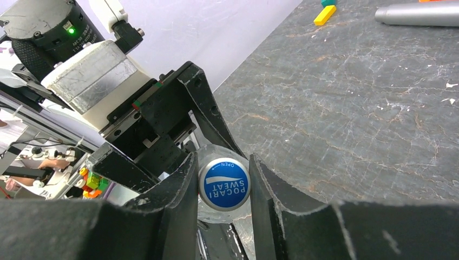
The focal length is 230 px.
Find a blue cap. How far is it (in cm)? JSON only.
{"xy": [223, 175], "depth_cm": 12.7}
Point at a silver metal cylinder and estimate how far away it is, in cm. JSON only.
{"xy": [432, 13], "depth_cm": 33.5}
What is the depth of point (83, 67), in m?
0.133
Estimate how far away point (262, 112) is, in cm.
50.6
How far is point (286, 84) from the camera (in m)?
0.509
